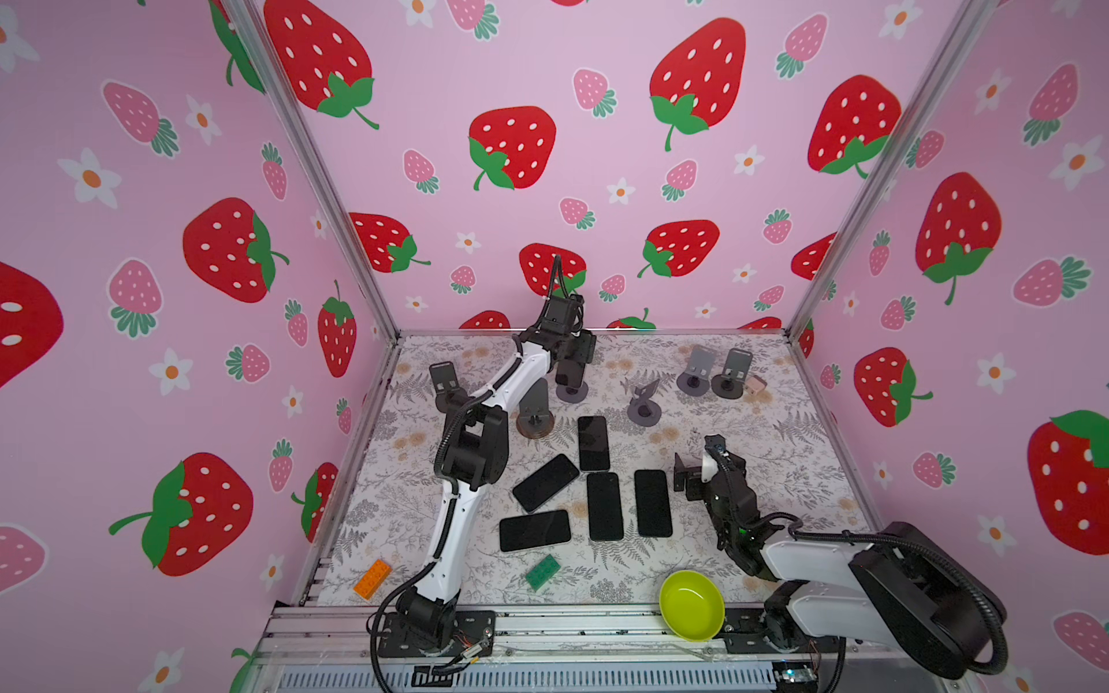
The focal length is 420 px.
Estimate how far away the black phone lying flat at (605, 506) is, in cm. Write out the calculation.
True size ≈ 14.2 cm
Edge pixels: (603, 473), (607, 540)
Size in pixels = √((607 - 603)² + (540 - 473)²) = 67 px
Depth = focal length × true size / size in pixels = 420 × 14.2 / 67 = 89.0 cm
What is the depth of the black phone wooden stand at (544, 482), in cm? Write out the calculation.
True size ≈ 14.2 cm
Edge pixels: (518, 502), (570, 463)
Size in pixels = √((570 - 518)² + (502 - 463)²) = 65 px
Depth = focal length × true size / size in pixels = 420 × 14.2 / 65 = 91.8 cm
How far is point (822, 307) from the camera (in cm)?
115.8
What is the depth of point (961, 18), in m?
0.708
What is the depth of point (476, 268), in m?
1.108
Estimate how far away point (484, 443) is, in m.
0.624
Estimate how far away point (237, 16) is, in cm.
68.3
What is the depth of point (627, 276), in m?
1.135
